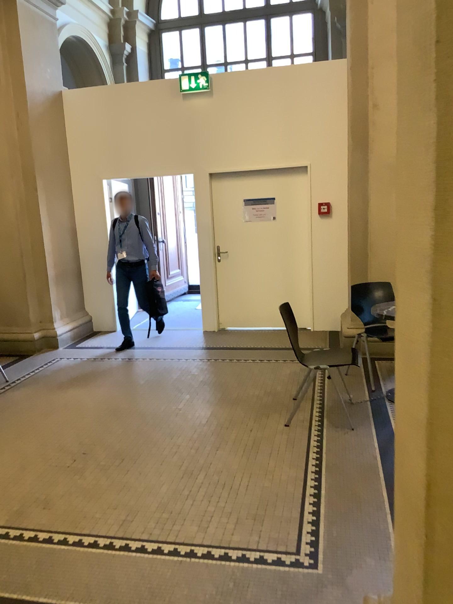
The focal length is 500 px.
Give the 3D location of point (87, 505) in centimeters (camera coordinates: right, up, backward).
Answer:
(-74, -113, -271)

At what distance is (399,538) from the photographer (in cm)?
129

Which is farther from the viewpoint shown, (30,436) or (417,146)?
(30,436)

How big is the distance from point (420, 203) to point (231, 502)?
84.6 inches

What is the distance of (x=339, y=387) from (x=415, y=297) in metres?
2.90

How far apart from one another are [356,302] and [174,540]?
2.34 metres

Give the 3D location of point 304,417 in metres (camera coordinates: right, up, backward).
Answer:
(0.57, -0.89, -3.65)

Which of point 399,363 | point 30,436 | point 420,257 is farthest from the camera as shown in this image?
point 30,436

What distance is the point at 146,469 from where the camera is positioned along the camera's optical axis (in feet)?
10.0

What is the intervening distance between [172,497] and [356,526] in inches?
38.3

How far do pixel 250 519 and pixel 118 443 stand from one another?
4.10 feet

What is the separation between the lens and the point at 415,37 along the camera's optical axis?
100 cm

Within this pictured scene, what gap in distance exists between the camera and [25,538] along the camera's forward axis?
8.07 ft

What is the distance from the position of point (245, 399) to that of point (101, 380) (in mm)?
1443

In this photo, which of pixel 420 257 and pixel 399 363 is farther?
pixel 399 363

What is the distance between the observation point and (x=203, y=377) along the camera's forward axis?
4656 millimetres

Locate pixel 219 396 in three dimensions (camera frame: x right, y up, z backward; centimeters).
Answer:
(-5, -84, -418)

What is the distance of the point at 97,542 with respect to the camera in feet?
7.83

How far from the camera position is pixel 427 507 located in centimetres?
101

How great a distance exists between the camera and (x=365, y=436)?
331 cm

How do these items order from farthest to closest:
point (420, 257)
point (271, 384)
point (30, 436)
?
point (271, 384) → point (30, 436) → point (420, 257)

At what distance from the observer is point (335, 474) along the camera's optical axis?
288cm
